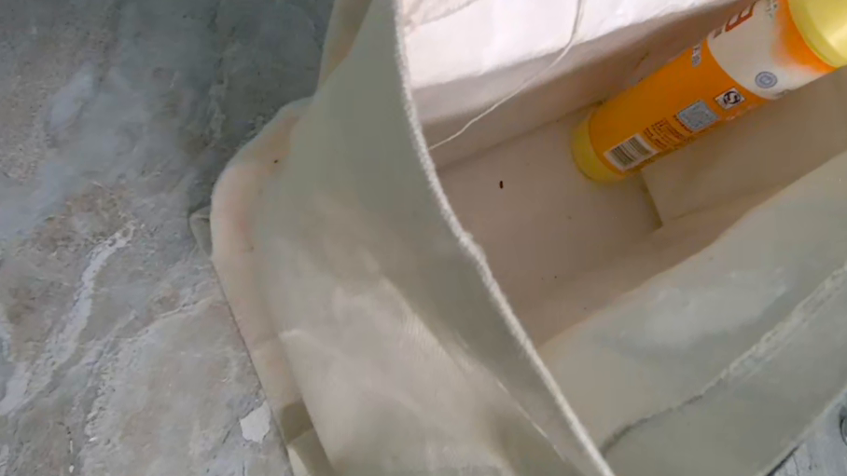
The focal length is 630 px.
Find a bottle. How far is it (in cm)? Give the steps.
Pixel: (808, 27)
Endpoints: (735, 15), (777, 97)
Apparent size = √((777 − 735)² + (97 − 15)²) = 92 px
Real size ≈ 4.9 cm
Depth = focal length × real size / apparent size = 630 × 4.9 / 92 = 33.6 cm
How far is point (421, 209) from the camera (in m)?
0.134
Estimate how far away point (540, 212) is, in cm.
45.3
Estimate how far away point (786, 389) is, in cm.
19.2
